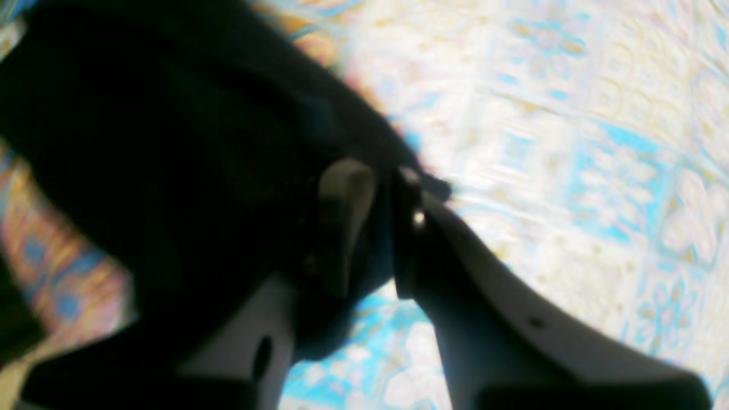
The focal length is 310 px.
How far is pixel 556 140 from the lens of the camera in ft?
0.780

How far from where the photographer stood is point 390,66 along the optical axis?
219 mm

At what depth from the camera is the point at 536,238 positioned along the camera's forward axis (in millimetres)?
240

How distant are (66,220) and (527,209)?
311 mm

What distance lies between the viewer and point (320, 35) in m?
0.212

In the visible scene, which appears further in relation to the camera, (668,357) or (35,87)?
(668,357)

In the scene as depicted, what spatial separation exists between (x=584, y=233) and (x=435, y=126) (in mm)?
147

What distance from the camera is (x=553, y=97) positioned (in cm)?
23.5

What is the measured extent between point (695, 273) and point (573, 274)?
119mm

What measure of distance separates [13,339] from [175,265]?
0.451 ft

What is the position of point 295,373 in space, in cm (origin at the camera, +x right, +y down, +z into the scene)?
(-4.9, 12.0, 22.2)

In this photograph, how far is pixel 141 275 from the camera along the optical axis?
0.615 feet

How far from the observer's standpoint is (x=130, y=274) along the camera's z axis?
7.40 inches

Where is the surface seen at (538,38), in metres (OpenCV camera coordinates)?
(0.130, -0.125, 0.232)

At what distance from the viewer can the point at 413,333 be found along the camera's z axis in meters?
0.231

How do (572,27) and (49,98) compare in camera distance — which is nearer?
(49,98)

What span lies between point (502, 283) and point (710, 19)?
36.1 cm

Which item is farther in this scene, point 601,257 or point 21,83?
point 601,257

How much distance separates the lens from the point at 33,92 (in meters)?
0.173

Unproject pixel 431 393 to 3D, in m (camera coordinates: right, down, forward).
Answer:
(0.051, 0.143, 0.236)
